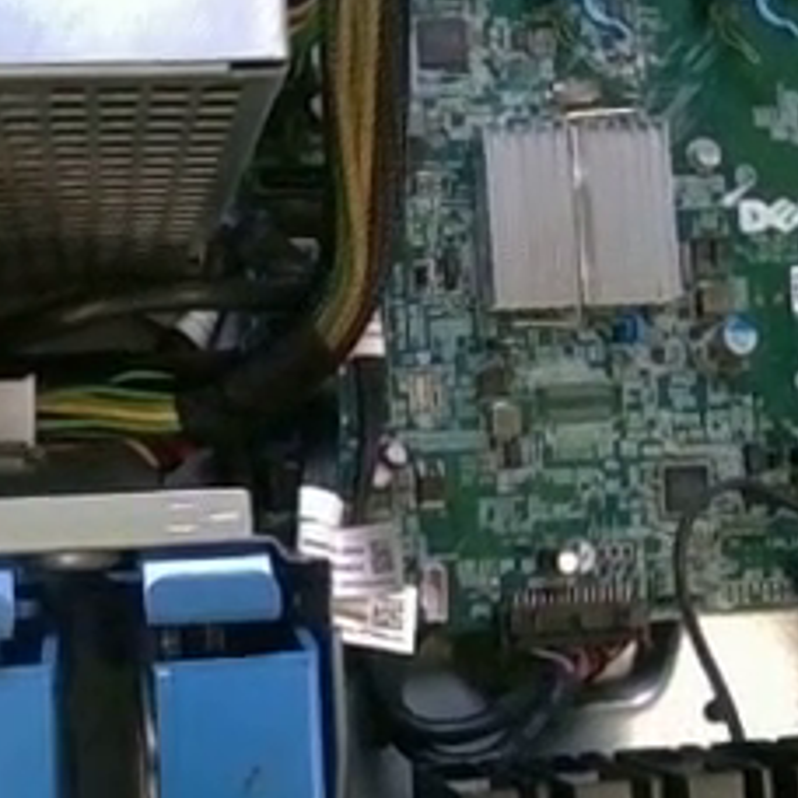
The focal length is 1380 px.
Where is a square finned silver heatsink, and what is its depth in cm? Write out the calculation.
Location: (579, 190)
Edges: (484, 216), (673, 207)
Size in pixels = sqrt((673 - 484)^2 + (216 - 207)^2) = 189 px
Real size ≈ 4.2 cm
Distance from the camera = focal length * real size / size in pixels = 1380 * 4.2 / 189 = 30.7 cm
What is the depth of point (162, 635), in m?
0.174
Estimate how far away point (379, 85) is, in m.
0.234
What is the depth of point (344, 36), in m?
0.232
